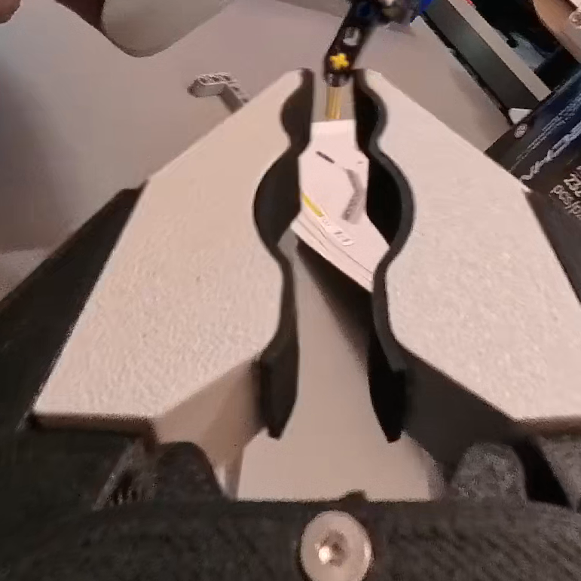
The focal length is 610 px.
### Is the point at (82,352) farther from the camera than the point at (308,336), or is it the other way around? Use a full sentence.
Of the point at (82,352) and the point at (308,336), the camera is farther from the point at (308,336).

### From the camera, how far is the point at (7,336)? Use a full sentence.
From the lens, the point at (7,336) is about 3 in away.

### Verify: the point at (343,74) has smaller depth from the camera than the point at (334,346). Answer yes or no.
Yes.

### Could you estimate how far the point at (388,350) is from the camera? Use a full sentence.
In camera coordinates, the point at (388,350) has a depth of 3 in.

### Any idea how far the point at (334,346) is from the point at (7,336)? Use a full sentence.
A straight line from the point at (334,346) to the point at (7,336) would be 7 in long.

